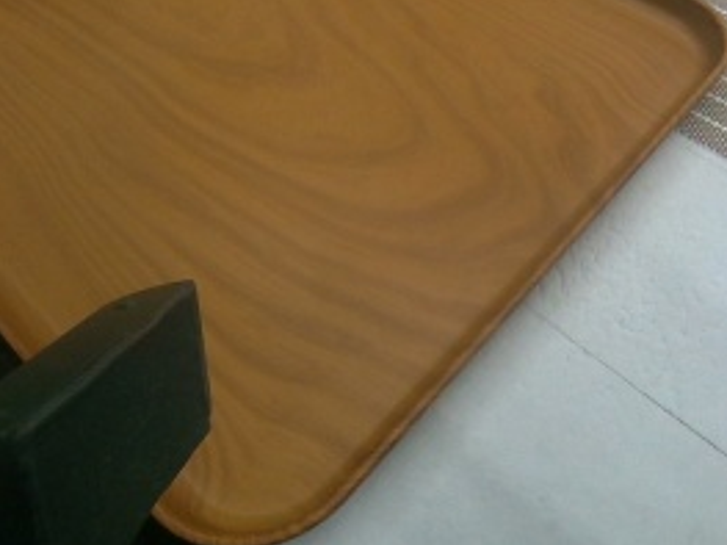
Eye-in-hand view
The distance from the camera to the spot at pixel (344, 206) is 210 millimetres.
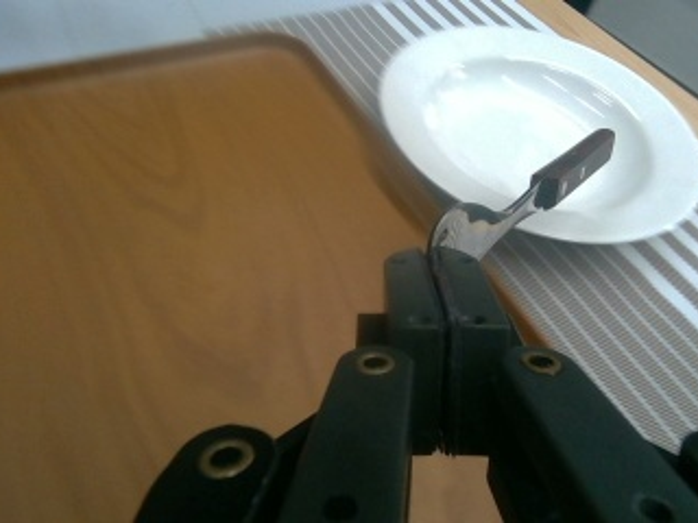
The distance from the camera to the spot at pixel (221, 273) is 241 millimetres.
